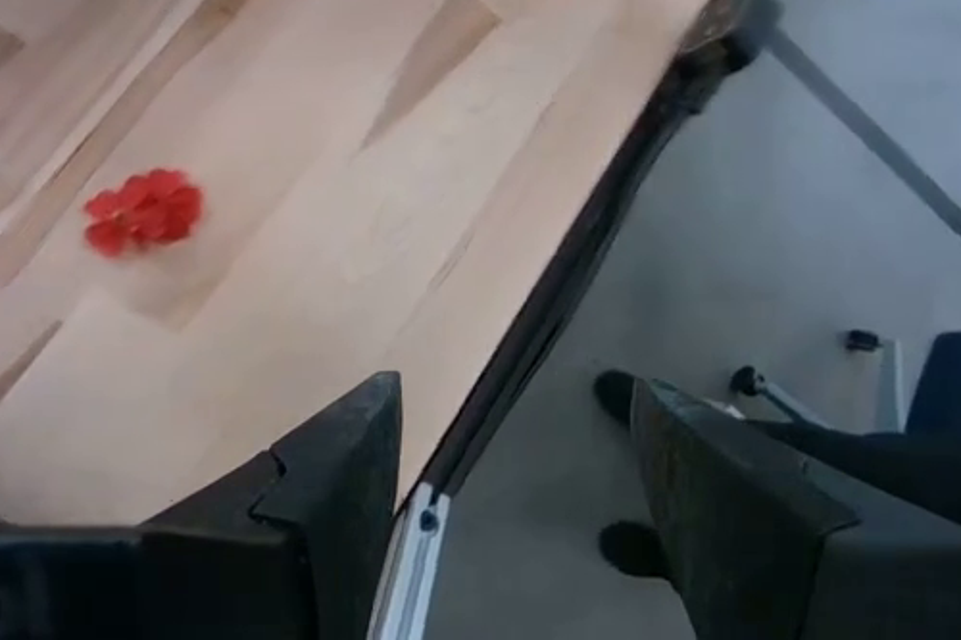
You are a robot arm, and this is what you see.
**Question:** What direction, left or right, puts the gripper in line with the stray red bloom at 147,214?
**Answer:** Left, judging by the image.

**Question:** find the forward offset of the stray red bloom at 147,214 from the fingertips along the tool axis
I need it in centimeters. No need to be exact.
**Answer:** The stray red bloom at 147,214: 19 cm.

